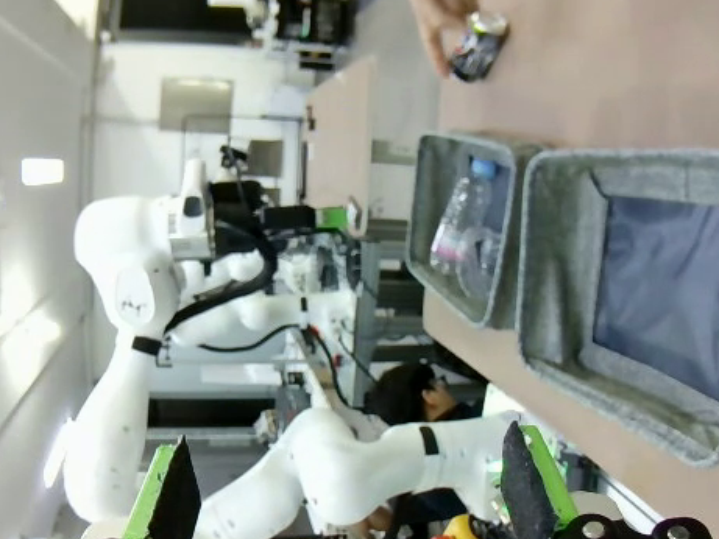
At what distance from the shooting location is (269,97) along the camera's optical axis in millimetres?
5520

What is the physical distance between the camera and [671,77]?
0.463m

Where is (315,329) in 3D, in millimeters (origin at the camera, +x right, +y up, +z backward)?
(-150, -208, -1961)

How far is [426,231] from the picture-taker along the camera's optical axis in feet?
2.984

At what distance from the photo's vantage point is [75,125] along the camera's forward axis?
182.34 inches

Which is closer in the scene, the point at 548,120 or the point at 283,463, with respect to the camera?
the point at 548,120

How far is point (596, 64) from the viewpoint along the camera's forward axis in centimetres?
57.0

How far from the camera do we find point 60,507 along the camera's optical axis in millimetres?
3785

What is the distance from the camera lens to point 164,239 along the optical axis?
0.665 m

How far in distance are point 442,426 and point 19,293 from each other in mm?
3352

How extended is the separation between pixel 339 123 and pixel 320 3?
3.144 meters

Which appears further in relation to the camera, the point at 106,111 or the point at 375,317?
the point at 106,111

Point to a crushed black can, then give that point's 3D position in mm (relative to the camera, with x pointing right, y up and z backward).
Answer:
(479,47), at (178, 323, -776)

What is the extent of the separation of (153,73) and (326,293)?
14.532 ft

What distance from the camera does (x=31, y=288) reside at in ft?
11.635

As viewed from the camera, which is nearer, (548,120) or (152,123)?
(548,120)

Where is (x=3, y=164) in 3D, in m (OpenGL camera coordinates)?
(-2.164, 0.679, -2.981)

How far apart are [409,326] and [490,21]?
1405 mm
